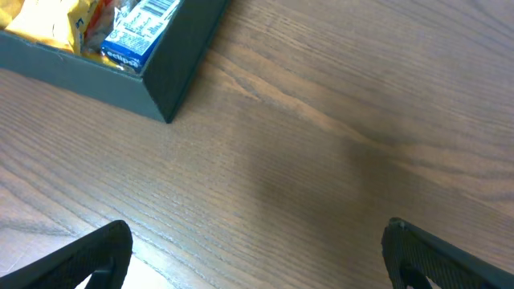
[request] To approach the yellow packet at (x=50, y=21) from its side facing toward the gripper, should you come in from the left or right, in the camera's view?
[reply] right
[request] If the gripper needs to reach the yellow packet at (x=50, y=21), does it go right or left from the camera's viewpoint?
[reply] left
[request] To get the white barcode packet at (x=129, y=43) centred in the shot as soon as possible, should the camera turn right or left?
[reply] left
